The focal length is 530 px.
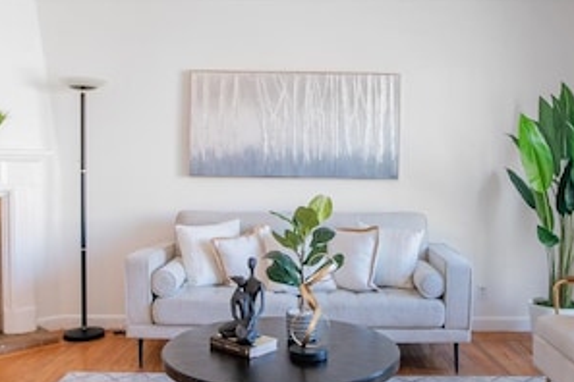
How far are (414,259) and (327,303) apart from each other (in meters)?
0.76

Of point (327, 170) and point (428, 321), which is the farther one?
point (327, 170)

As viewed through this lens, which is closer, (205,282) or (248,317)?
(248,317)

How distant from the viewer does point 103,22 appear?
433 cm

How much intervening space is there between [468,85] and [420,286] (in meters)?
1.74

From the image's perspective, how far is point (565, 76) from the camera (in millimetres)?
4056

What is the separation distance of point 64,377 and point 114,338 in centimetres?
75

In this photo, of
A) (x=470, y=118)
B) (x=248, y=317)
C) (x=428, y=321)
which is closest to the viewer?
(x=248, y=317)

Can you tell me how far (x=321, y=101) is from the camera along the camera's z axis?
4.18 metres

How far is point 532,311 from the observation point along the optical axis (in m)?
3.49

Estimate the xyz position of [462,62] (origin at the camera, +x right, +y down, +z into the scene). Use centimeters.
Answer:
(141, -102, 413)

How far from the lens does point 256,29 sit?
13.9 feet

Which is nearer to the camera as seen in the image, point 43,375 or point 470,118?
point 43,375

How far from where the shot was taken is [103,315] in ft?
14.5

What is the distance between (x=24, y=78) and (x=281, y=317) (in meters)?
2.77

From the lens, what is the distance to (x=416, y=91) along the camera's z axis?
13.7 ft

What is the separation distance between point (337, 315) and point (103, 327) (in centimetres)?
206

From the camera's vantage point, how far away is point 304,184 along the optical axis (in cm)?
424

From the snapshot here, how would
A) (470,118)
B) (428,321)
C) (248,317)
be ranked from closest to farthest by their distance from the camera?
1. (248,317)
2. (428,321)
3. (470,118)

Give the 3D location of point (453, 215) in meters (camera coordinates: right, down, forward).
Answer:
(1.34, 0.19, 4.17)

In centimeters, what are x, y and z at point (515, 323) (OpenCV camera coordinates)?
(184, 106, 415)

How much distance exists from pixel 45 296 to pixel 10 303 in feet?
0.85

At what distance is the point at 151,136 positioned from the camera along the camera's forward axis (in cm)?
435
